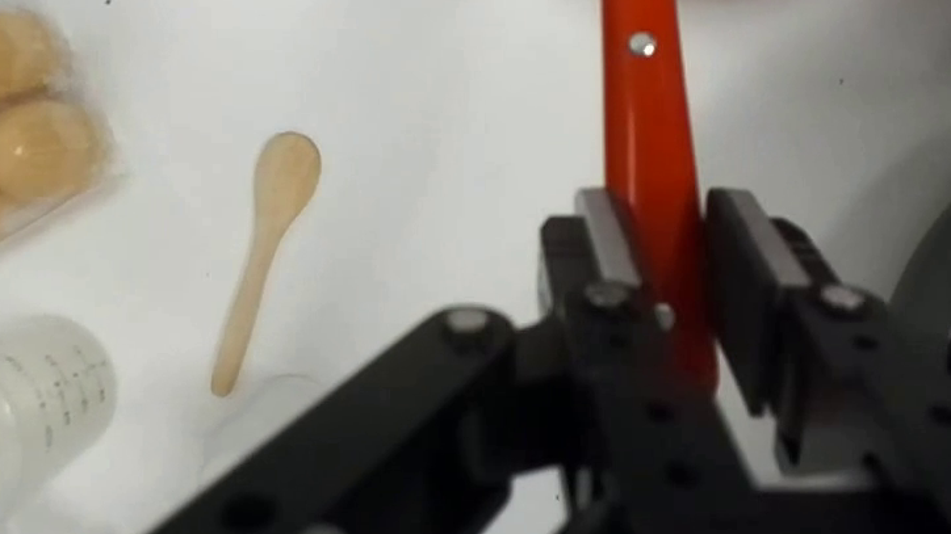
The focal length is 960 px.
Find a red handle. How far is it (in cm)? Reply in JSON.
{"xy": [650, 142], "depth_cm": 17.1}
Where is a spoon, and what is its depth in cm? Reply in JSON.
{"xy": [289, 162], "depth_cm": 44.5}
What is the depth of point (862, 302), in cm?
12.8
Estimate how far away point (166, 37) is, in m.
0.455
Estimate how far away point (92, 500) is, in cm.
47.3
